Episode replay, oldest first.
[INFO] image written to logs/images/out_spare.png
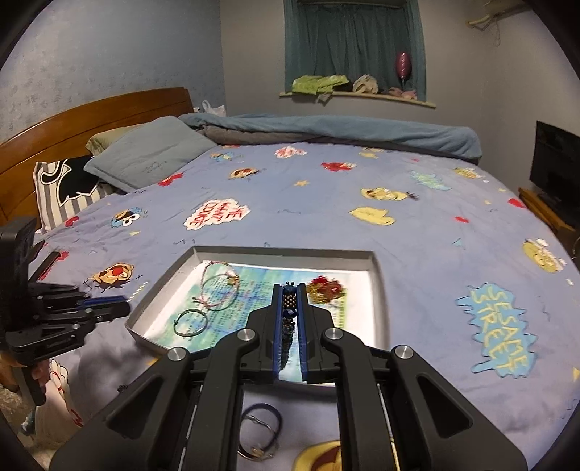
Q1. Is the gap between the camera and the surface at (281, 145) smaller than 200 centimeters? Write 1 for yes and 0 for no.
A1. 1

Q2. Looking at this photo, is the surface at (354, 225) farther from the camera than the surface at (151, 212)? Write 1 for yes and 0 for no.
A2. 0

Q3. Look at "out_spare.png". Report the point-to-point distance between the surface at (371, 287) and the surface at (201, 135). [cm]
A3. roughly 133.8 centimeters

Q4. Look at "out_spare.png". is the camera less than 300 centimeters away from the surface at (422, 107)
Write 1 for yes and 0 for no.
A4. 1

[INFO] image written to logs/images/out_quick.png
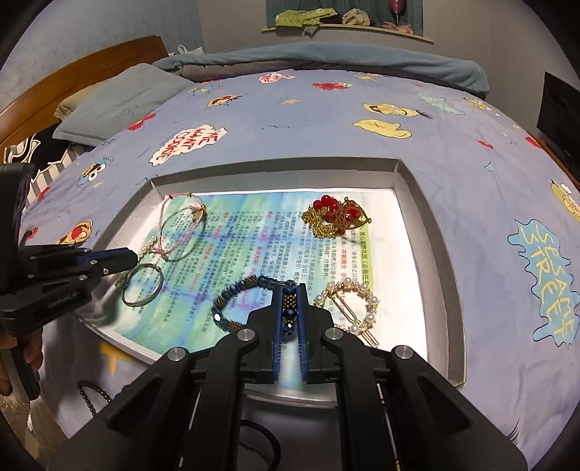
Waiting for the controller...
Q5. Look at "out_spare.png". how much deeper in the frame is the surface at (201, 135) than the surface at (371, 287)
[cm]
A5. About 93.6 centimeters.

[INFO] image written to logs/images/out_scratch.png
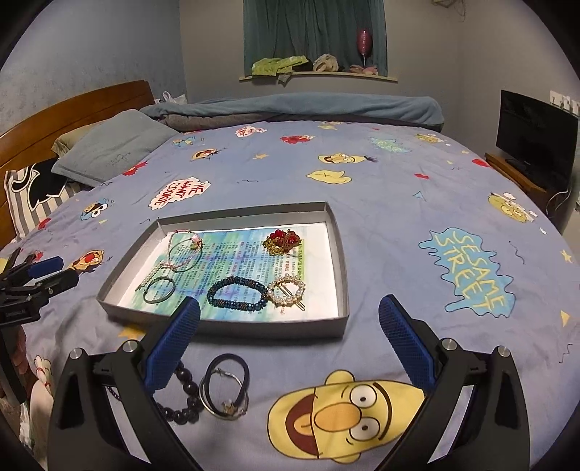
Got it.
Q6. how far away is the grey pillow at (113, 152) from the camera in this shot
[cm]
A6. Estimated at 72.3 centimeters.

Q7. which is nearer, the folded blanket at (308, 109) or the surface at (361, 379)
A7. It looks like the surface at (361, 379) is nearer.

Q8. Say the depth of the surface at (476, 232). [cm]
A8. I'd estimate 27.1 centimeters.

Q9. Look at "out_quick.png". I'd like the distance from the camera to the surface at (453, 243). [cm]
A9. About 15.2 centimeters.

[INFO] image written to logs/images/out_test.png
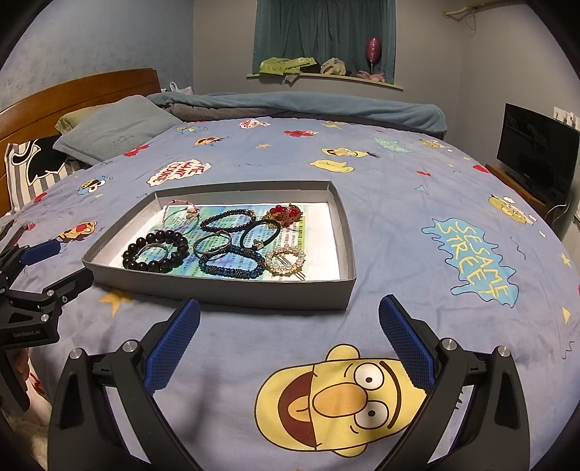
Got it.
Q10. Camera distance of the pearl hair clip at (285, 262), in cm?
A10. Approximately 22.1 centimeters.

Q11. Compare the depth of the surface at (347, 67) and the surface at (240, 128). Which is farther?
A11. Farther: the surface at (347, 67)

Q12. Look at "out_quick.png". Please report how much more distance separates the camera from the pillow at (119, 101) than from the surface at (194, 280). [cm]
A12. 44.4 centimeters.

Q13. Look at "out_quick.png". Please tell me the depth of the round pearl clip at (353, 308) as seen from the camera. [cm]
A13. It's 13.2 centimeters away.

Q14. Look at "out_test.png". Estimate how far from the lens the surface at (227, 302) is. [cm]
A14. I'd say 17.5 centimeters.

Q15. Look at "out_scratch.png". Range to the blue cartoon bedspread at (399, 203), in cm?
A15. Close to 36.1 centimeters.

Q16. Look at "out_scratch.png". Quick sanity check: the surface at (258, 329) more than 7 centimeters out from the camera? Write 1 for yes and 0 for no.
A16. 1

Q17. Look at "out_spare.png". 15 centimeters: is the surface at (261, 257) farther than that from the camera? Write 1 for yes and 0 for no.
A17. 1

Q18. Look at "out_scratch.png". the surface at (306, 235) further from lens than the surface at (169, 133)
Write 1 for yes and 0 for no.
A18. 0

